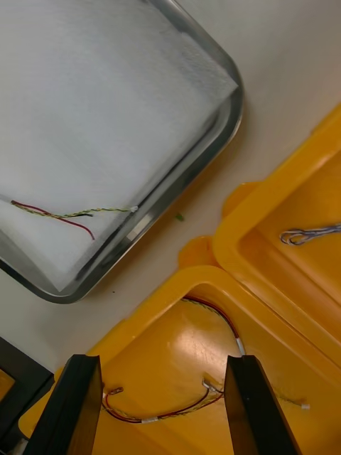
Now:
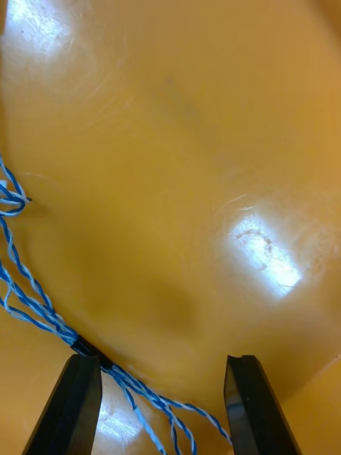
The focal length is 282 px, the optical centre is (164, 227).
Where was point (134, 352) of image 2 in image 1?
out of view
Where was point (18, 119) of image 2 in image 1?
out of view
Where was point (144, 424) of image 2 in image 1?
out of view
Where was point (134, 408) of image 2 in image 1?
out of view
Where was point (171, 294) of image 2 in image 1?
out of view
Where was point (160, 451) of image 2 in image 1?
out of view
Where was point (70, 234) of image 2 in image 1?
out of view
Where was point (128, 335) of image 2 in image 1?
out of view
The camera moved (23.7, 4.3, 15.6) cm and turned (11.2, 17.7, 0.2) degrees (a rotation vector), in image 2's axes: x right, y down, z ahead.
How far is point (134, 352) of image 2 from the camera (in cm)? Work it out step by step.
In image 1: out of view, so can't triangulate
Depth by eye ≈ 12.6 cm
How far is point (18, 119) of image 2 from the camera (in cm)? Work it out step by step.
In image 1: out of view, so can't triangulate
Depth by eye ≈ 10.1 cm
